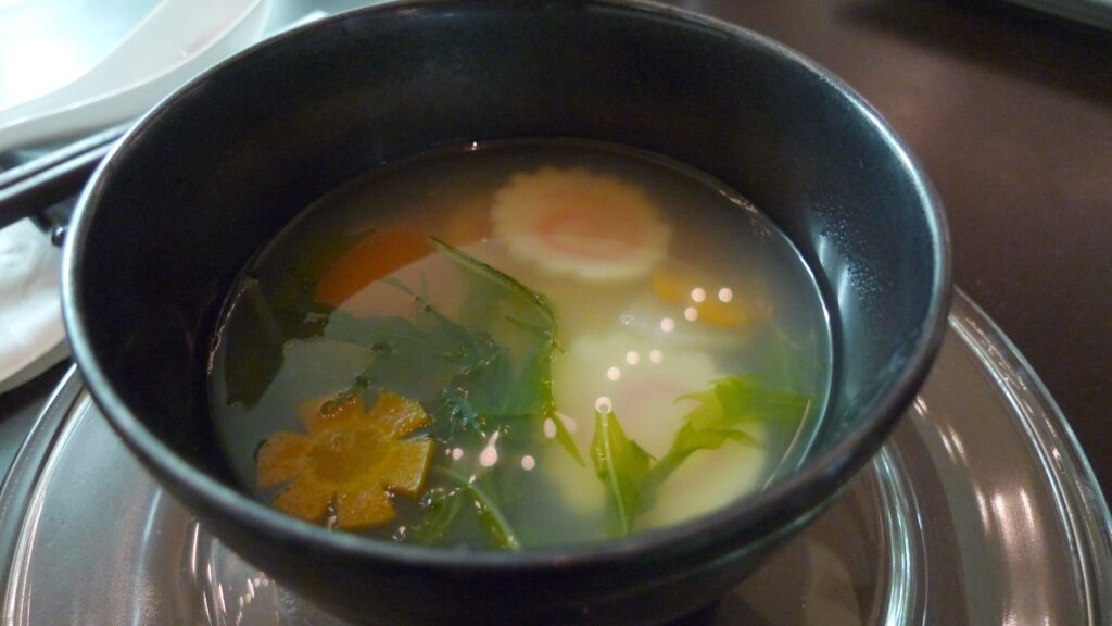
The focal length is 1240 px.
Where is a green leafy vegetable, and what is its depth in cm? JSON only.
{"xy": [689, 439], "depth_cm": 19.0}
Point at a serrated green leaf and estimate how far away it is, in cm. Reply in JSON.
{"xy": [619, 467], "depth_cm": 18.6}
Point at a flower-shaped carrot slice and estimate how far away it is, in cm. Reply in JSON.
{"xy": [348, 460], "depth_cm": 18.3}
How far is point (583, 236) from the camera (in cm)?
22.6
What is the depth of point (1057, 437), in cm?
19.0
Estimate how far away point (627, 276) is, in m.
0.22
